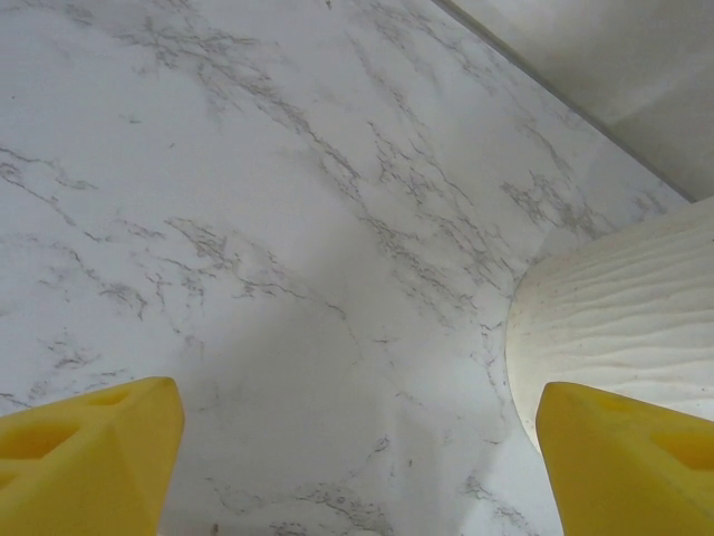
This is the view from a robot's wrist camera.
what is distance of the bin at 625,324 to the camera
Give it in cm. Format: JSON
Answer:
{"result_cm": 29.4}
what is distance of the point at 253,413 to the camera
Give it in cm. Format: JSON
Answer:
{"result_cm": 26.3}
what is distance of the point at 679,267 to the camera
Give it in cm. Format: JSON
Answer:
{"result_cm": 27.6}
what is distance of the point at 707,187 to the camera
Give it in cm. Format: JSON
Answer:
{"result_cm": 66.2}
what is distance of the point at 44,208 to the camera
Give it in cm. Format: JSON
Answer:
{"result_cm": 23.4}
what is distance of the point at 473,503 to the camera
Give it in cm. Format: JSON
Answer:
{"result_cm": 32.7}
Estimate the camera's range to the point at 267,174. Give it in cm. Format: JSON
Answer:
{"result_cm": 30.6}
